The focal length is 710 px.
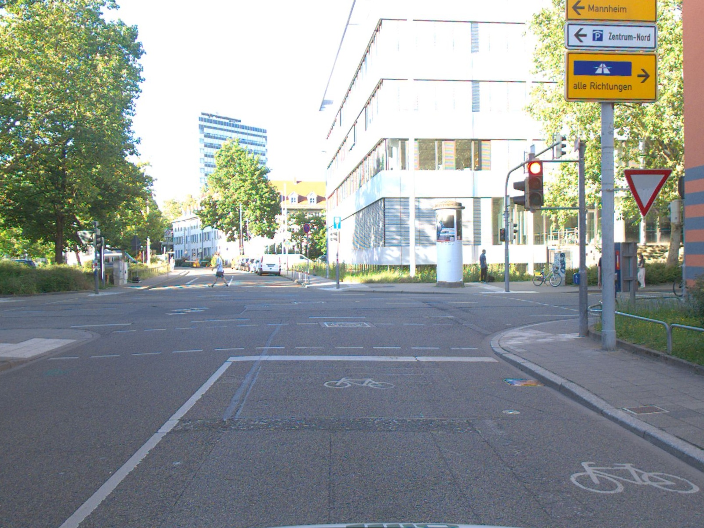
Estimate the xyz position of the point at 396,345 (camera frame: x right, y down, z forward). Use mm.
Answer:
(807, 1415, 12936)

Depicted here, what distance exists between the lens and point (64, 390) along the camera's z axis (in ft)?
29.8

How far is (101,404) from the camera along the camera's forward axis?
8079 millimetres

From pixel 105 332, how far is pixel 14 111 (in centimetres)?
1998

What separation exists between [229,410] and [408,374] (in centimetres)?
318

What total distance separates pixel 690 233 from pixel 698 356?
28.5 ft

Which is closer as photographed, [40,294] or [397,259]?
[40,294]

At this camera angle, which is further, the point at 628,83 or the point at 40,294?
the point at 40,294

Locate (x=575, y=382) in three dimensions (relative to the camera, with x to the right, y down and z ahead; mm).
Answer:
(2765, 1396, 8737)

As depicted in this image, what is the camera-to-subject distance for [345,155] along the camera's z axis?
71713 mm

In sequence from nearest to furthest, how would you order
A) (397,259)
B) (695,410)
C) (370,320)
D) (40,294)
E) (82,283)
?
(695,410) → (370,320) → (40,294) → (82,283) → (397,259)

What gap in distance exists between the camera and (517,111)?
48.0 meters

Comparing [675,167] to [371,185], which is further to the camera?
[371,185]

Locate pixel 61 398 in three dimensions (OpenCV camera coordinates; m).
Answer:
(-3.52, 1.56, 8.69)

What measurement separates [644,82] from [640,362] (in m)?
4.24

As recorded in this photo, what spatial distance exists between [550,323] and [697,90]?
250 inches

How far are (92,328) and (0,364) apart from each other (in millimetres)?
6252

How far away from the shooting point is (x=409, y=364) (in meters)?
10.7

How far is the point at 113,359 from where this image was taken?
11.9 meters

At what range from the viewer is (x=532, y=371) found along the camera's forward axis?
10.3 metres

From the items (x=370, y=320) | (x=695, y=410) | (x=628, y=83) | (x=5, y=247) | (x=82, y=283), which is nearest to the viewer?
(x=695, y=410)

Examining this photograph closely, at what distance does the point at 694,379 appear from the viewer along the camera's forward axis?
8544mm

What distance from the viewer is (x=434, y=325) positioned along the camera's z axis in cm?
1647
